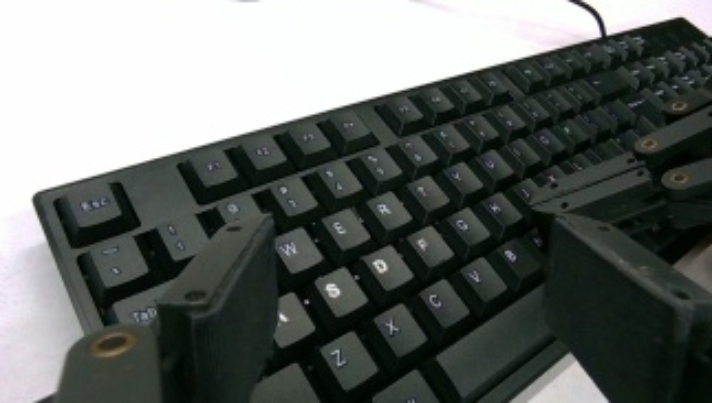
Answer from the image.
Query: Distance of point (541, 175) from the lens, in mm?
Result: approx. 200mm
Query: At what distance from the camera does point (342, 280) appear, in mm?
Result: approx. 146mm
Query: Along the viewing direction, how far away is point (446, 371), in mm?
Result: approx. 137mm
